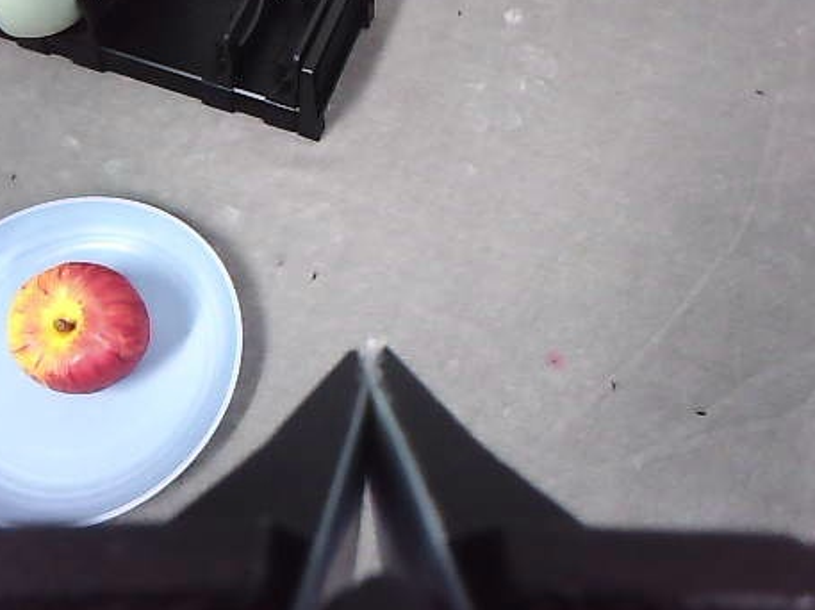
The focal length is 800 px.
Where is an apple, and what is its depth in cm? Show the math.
Pixel: (79, 329)
Edge pixels: (48, 269), (106, 386)
Apparent size = sqrt((106 - 48)**2 + (386 - 269)**2) = 131 px
True size ~ 7.2 cm
Depth = focal length * true size / apparent size = 800 * 7.2 / 131 = 44.0 cm
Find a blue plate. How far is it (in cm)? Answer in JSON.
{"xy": [11, 450], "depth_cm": 46.2}
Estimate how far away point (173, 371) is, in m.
0.49
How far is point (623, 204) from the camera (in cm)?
54.7
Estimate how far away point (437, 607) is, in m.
0.08
